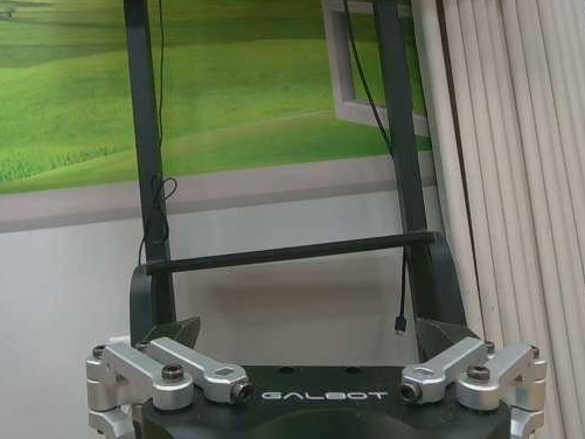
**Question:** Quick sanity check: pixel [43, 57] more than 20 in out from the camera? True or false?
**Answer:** true

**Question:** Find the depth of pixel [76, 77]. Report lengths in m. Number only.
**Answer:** 1.024

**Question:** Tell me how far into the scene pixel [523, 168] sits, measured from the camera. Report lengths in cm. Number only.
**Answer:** 93.7

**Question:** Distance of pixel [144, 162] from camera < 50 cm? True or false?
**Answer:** false

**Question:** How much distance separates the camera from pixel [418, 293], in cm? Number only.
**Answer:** 91.3

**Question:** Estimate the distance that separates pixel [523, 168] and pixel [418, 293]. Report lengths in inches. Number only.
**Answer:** 13.3

